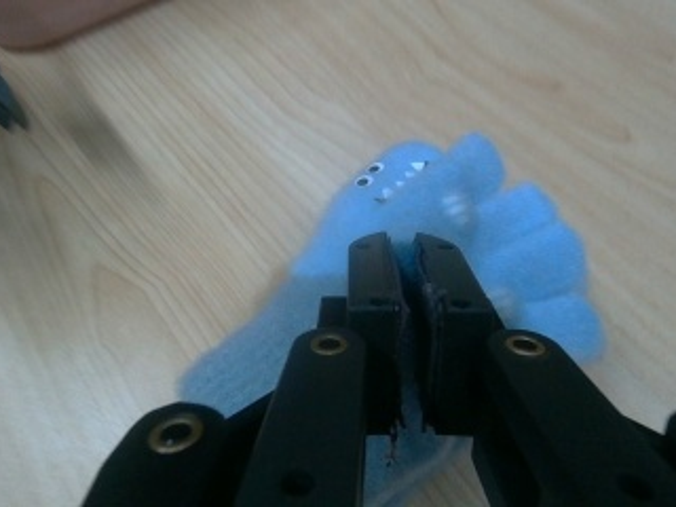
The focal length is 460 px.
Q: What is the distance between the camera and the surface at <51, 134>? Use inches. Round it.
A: 9 inches
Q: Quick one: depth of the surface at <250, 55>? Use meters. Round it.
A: 0.24 meters
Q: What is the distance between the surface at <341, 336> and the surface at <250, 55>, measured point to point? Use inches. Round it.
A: 8 inches
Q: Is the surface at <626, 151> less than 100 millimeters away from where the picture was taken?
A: no
